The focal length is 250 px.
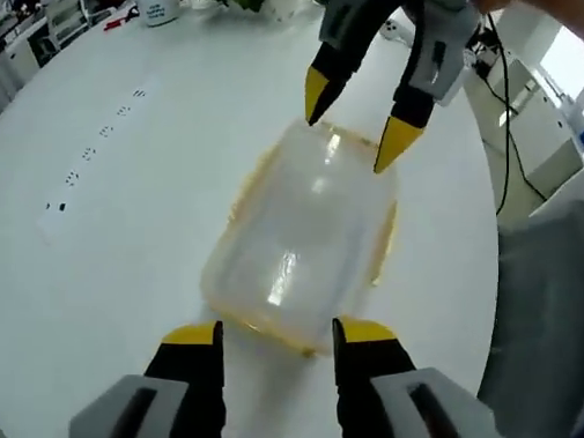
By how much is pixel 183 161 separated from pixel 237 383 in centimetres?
24.0

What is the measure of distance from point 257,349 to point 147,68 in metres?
0.467

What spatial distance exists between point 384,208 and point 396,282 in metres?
0.085

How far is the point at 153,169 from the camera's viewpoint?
0.814 feet

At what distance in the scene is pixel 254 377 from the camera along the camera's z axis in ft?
0.603

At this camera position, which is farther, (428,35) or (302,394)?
(302,394)

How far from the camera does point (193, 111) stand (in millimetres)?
289

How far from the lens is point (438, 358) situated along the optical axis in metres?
0.205

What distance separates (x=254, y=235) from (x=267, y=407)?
169 mm

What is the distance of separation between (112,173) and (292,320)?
0.265 m

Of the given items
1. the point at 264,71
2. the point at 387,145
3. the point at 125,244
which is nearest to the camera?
the point at 387,145

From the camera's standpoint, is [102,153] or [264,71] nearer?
[102,153]

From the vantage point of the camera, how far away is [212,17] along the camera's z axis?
42.5 cm

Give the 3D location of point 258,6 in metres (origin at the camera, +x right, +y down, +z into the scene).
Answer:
(-0.067, -0.463, 0.381)

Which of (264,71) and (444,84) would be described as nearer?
(444,84)

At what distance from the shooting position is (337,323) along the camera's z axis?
0.106 meters

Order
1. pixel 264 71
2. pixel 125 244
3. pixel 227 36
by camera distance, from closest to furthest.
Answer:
1. pixel 125 244
2. pixel 264 71
3. pixel 227 36

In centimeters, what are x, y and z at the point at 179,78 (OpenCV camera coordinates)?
(-17.8, -22.5, 31.6)

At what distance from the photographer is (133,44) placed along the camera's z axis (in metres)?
0.361

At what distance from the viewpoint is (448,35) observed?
3.24 inches

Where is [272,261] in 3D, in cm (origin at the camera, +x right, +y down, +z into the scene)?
(-1.8, 4.0, 22.8)

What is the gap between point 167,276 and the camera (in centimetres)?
20.8

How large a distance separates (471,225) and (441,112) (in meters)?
0.229
